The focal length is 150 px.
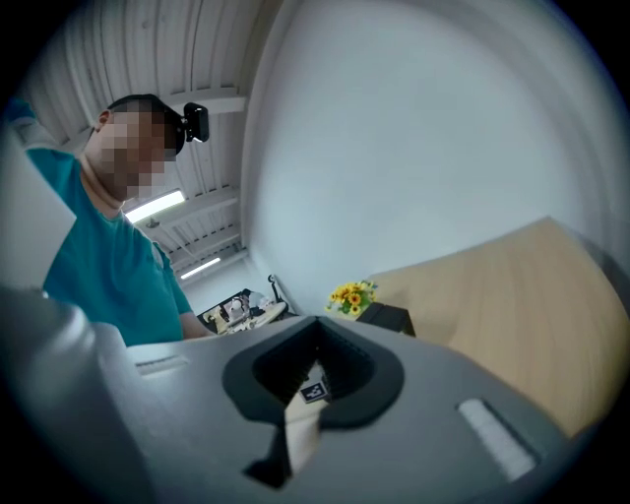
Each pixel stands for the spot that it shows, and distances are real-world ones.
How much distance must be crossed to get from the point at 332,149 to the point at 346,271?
0.859 metres

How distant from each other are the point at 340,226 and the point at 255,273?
472.1 cm

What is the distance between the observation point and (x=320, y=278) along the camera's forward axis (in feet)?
5.091

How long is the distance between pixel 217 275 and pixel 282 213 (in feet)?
14.187

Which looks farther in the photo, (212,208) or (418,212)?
(212,208)

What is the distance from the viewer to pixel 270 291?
4293 mm

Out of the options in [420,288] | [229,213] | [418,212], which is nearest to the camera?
[420,288]

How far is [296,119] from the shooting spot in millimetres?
820

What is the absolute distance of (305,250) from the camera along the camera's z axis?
60.27 inches

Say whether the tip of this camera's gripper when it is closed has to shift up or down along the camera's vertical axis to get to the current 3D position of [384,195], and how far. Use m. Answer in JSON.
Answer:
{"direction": "up", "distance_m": 0.304}

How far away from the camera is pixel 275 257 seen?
8.206 feet

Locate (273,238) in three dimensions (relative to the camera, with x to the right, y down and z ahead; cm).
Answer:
(-64.2, -12.9, 216.4)

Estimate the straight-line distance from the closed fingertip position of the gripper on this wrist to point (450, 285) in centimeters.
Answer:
51.0

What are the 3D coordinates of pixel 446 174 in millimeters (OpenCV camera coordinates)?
(485, -271, 416)

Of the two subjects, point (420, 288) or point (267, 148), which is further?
point (267, 148)

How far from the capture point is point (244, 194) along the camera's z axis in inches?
85.43

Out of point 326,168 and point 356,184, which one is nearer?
point 356,184

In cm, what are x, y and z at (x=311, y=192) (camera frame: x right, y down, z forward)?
(-3.5, -40.7, 106.3)

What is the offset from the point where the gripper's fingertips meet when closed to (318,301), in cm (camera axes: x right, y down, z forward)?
(3.6, 66.5, 178.6)

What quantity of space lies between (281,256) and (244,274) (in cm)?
342.7

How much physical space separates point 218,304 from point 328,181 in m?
5.329

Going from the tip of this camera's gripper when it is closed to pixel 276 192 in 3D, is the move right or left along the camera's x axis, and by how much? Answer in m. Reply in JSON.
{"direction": "left", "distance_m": 0.412}

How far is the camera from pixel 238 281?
4.743 metres

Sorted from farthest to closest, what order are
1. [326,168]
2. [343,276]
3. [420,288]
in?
[343,276], [326,168], [420,288]

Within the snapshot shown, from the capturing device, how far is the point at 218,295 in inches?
168.76

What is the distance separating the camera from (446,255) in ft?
1.733

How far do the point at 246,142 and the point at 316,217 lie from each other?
116.3 centimetres
